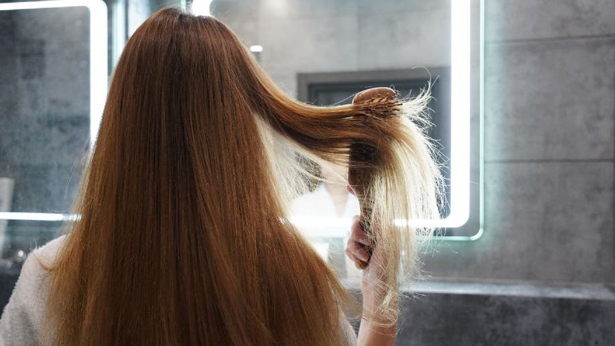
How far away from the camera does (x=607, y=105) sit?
1138 mm

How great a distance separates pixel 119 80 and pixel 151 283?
0.64 feet

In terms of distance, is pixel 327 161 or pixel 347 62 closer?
pixel 327 161

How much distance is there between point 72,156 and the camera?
1394mm

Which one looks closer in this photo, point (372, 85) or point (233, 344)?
point (233, 344)

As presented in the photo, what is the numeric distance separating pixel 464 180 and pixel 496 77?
0.90 ft

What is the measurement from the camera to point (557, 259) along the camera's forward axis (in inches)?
45.7

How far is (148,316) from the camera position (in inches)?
16.5

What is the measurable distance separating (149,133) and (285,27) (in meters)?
0.93

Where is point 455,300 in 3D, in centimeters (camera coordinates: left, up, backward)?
(-35, -30, -109)

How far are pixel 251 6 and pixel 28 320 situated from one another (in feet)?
3.45

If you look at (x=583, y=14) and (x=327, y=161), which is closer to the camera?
(x=327, y=161)

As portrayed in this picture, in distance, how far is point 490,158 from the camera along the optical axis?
46.9 inches

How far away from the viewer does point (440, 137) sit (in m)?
1.19

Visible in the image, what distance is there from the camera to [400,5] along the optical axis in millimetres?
1231

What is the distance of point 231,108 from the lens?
1.44ft

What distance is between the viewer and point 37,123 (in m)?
1.40

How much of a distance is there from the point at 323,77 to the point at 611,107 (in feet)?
2.34

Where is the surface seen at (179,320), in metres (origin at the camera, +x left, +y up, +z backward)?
(0.11, -0.13, -0.42)

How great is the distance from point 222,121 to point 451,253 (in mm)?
947

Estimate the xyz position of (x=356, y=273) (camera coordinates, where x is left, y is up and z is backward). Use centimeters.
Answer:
(-12, -24, -112)
